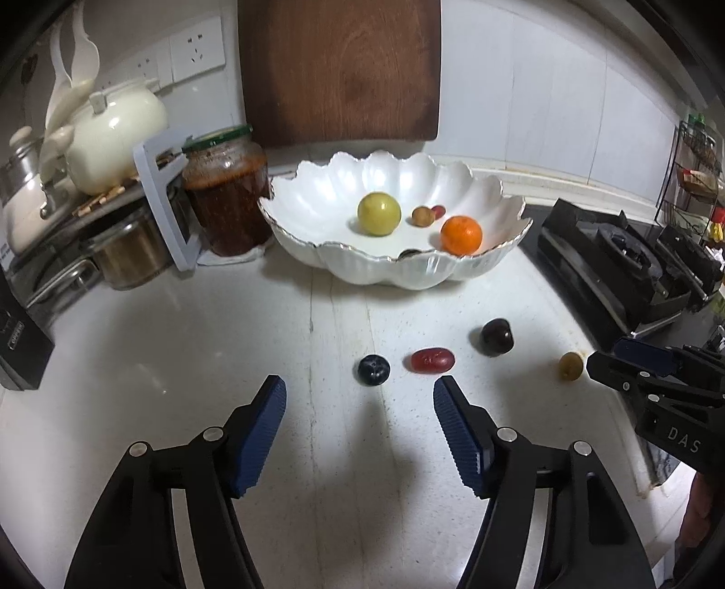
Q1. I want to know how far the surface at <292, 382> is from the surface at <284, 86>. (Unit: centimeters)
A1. 35.6 centimeters

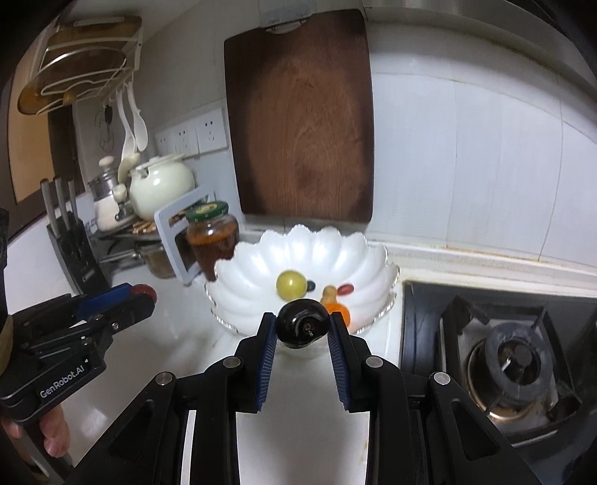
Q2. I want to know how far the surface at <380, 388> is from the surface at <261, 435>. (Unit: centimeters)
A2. 21.0 centimeters

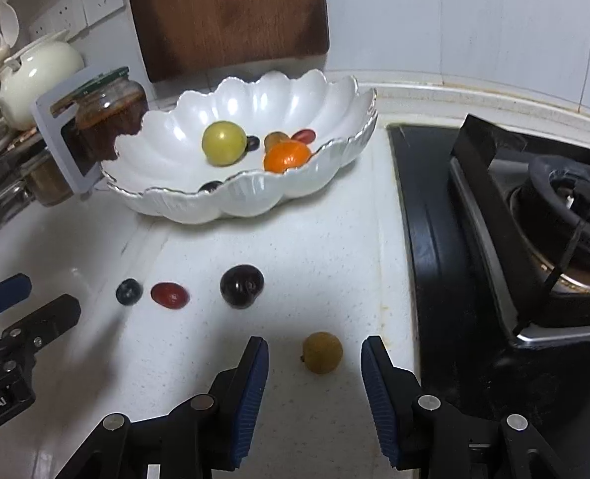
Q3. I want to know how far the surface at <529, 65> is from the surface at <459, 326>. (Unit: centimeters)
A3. 40.8 centimeters

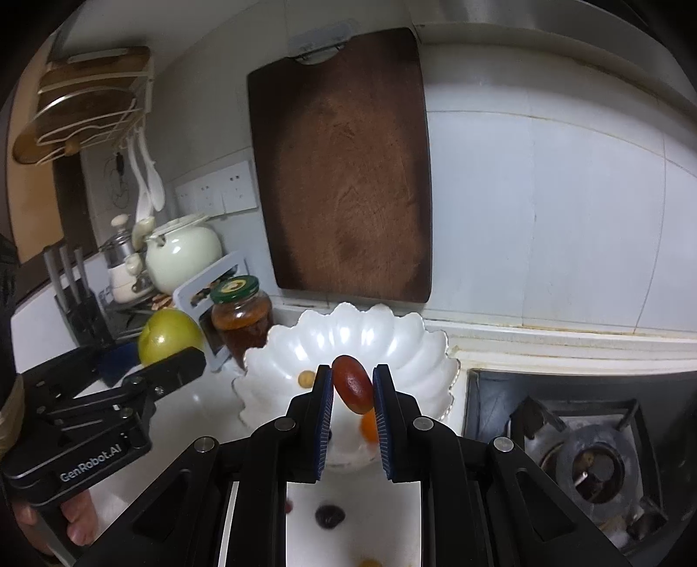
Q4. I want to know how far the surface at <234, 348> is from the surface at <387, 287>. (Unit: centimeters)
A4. 25.5 centimeters

